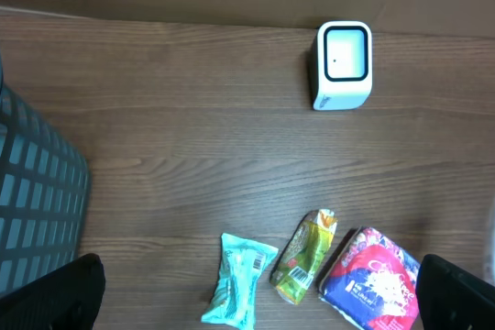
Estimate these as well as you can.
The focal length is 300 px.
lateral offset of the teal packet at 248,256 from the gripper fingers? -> Left 0.4in
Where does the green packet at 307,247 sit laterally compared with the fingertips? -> Right 2.9in
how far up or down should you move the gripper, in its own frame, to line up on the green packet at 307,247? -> Down 8.6in
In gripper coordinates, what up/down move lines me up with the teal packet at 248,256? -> Down 9.2in
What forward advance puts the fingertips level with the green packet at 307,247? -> 10.2in
